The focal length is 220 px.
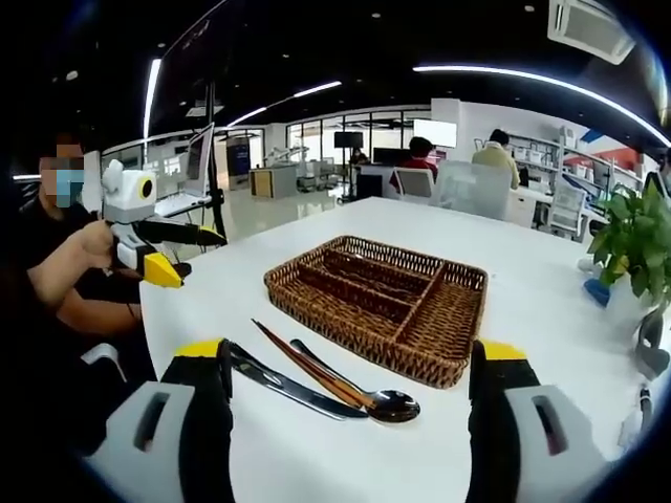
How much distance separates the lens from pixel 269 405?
193 mm

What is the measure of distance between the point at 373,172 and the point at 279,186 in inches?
82.92

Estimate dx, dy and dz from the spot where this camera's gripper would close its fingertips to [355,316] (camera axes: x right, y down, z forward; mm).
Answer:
(1, 60, 217)

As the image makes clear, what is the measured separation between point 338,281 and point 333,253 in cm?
11.3

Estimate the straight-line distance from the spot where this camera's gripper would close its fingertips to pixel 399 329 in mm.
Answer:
150

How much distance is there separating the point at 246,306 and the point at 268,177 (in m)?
4.709

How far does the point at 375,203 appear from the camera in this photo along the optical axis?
110.8cm

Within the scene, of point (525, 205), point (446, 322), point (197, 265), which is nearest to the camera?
point (446, 322)

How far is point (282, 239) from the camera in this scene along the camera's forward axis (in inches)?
26.50

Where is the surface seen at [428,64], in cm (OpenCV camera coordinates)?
(129.5, -292.7, 252.6)

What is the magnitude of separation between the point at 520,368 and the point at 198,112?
586.5cm

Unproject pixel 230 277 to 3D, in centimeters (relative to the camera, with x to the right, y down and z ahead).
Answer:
(-27.5, 7.5, 46.2)

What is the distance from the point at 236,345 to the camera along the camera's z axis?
276 millimetres

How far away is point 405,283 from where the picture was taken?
0.396 meters

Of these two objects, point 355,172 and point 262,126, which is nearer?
point 355,172

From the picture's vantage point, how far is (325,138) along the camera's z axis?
5256mm

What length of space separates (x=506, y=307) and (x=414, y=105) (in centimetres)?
559.1

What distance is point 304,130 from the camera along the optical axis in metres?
5.229

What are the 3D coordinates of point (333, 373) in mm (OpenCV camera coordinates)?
(-18, 163, 247)

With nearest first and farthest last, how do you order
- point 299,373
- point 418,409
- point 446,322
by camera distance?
point 418,409
point 299,373
point 446,322

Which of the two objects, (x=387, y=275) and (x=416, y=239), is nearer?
(x=387, y=275)

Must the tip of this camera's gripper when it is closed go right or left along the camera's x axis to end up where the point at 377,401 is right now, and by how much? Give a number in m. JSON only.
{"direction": "right", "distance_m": 0.021}

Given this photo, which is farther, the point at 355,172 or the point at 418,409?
the point at 355,172

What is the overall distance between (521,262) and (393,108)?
17.854 ft

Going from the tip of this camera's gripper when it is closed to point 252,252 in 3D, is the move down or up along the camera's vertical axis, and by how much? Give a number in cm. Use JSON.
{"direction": "up", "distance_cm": 3.5}

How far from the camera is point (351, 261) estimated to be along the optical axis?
461mm

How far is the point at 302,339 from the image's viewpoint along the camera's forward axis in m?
0.307
